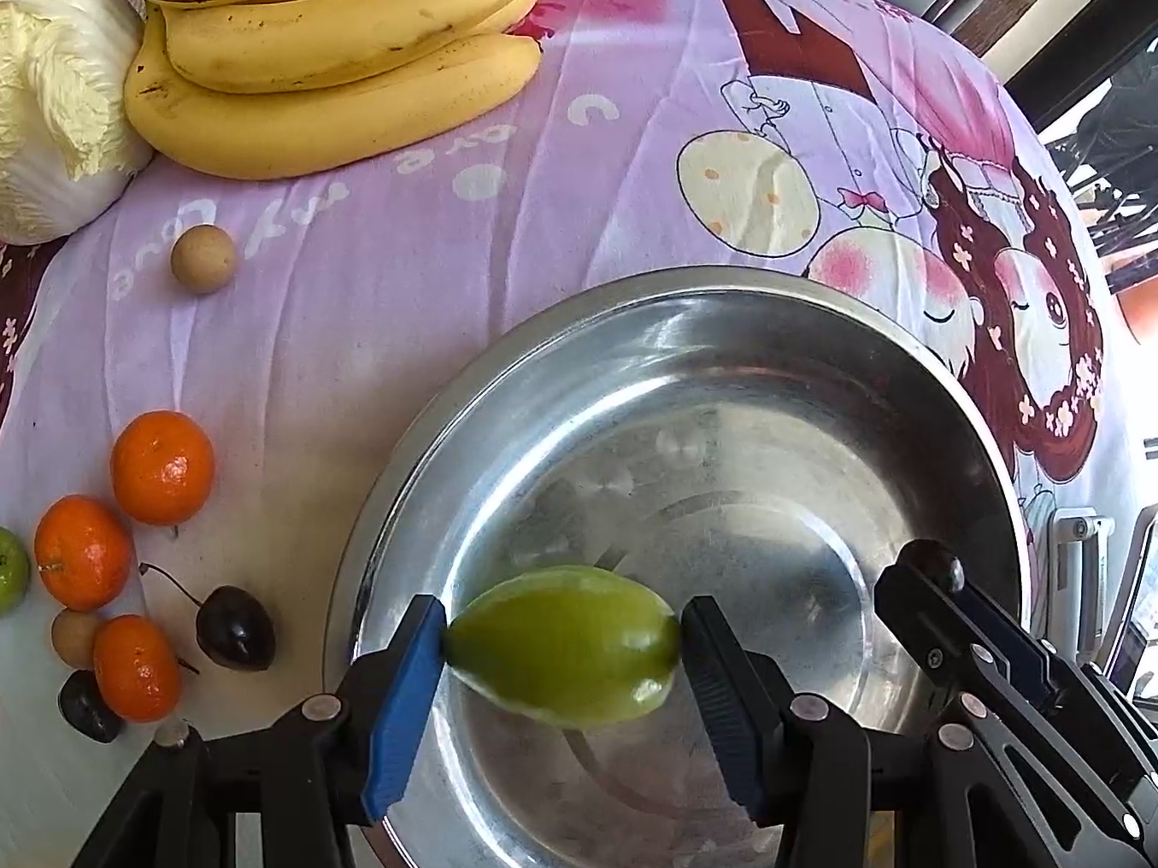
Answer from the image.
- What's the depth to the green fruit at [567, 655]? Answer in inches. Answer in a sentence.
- The distance between the lens and the green fruit at [567, 655] is 3.8 inches.
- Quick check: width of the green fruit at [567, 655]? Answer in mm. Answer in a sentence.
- The green fruit at [567, 655] has a width of 48 millimeters.
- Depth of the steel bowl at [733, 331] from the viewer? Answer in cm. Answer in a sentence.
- The camera is separated from the steel bowl at [733, 331] by 14.4 centimeters.
